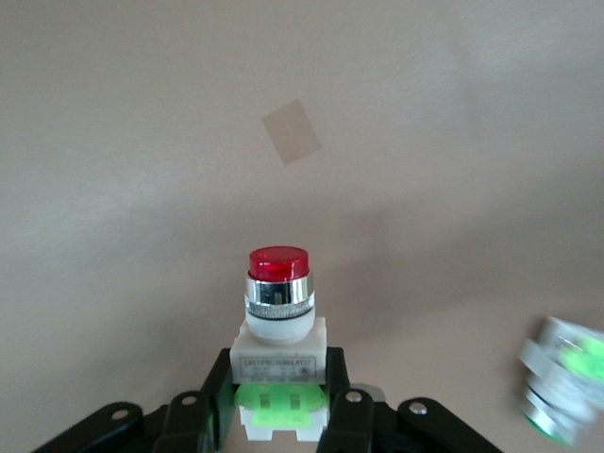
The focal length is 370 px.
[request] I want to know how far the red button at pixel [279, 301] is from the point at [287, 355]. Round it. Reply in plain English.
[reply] That's roughly 2 centimeters.
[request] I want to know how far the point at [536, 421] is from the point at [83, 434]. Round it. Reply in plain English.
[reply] That's roughly 23 centimeters.
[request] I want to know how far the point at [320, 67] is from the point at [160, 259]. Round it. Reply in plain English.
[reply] That's roughly 15 centimeters.
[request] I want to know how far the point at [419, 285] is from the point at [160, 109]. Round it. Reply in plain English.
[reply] That's roughly 18 centimeters.
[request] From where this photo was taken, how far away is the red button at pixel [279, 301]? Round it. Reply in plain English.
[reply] Close to 14 centimeters.
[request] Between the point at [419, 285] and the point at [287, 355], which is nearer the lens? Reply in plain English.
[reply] The point at [287, 355] is nearer the lens.
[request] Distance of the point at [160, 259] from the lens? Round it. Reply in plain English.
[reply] Looks like 23 centimeters.
